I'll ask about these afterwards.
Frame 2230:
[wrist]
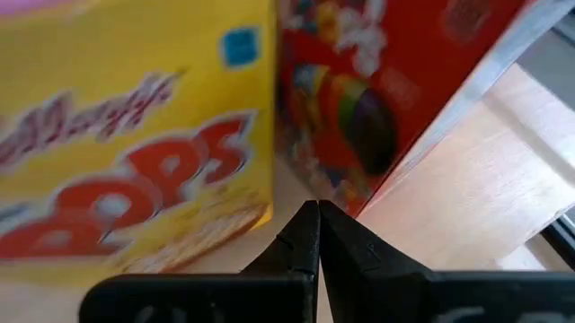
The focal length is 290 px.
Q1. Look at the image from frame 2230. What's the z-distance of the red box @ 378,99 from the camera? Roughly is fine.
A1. 9 cm

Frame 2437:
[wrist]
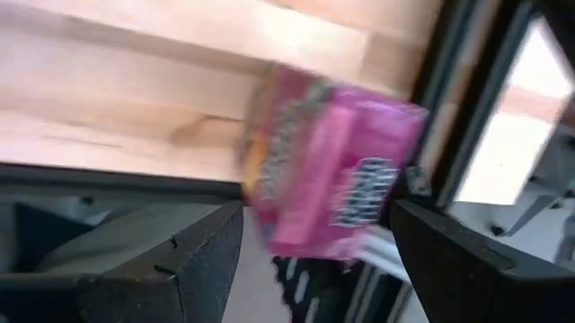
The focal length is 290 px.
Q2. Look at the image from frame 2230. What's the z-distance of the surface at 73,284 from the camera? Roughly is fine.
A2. 9 cm

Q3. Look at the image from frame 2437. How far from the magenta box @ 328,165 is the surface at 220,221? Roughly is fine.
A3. 4 cm

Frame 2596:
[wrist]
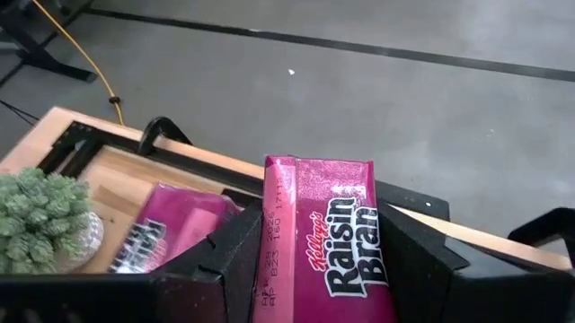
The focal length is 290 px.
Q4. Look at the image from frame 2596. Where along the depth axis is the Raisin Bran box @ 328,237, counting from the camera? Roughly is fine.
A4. 9 cm

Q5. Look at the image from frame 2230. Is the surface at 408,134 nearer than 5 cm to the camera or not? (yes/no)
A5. no

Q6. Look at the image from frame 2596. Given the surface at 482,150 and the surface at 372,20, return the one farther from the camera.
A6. the surface at 372,20

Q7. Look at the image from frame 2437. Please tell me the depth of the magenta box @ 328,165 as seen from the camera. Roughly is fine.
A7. 10 cm

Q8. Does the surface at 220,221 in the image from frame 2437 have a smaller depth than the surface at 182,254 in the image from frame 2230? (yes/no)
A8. yes

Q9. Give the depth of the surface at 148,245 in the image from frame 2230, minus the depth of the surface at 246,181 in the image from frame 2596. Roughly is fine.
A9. -34 cm

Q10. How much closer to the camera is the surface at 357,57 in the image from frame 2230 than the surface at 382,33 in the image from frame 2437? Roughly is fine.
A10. 13 cm

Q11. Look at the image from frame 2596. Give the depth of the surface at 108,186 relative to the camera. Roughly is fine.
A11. 48 cm

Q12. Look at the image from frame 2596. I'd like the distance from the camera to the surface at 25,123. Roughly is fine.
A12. 189 cm

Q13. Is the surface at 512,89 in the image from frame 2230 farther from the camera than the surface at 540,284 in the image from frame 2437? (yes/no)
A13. yes

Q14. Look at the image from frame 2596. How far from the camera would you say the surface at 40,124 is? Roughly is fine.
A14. 58 cm

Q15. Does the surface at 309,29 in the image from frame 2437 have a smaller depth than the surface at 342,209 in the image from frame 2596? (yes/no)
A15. no

